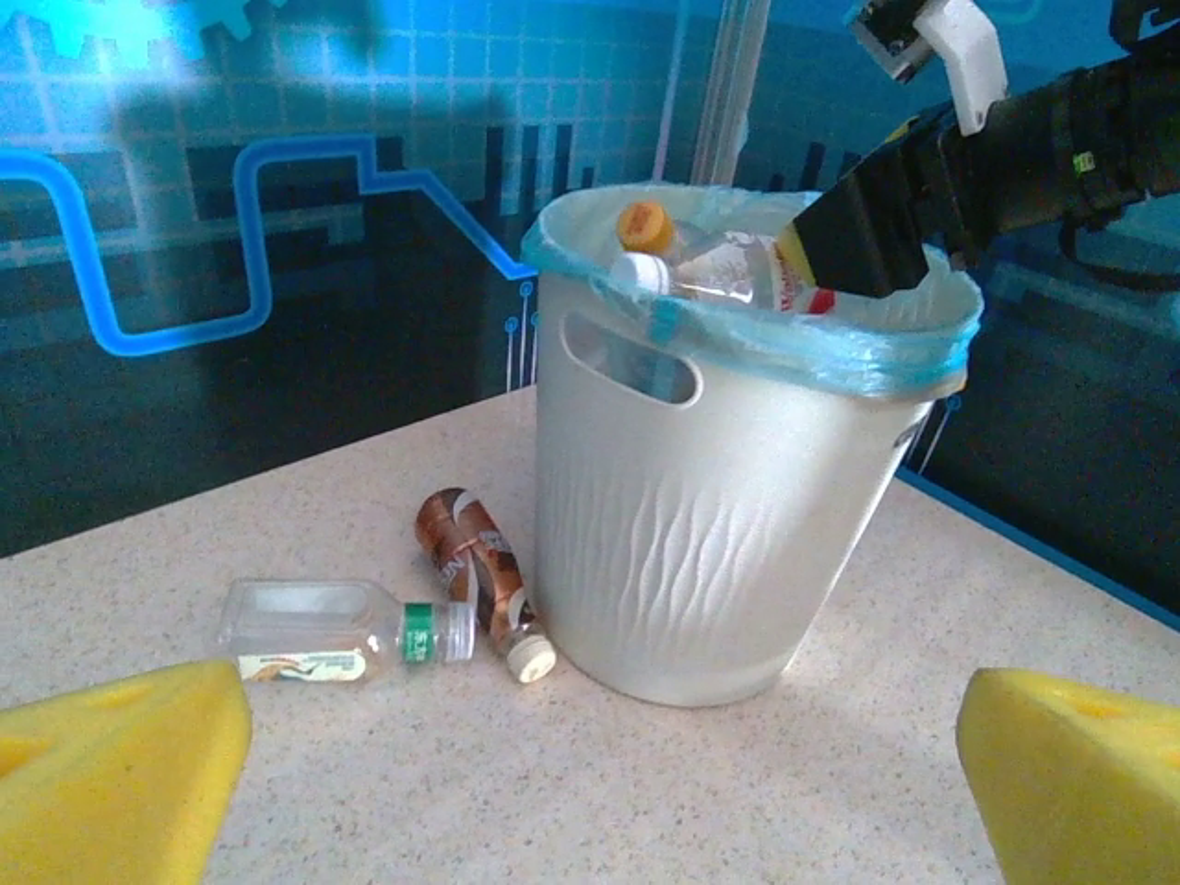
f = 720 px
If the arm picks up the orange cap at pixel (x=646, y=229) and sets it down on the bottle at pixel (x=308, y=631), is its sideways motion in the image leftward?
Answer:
yes
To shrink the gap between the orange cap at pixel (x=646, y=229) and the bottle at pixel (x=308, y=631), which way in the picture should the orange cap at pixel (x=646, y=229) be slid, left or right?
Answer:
left
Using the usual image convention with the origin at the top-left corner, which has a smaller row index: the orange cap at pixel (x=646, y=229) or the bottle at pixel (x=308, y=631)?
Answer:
the orange cap
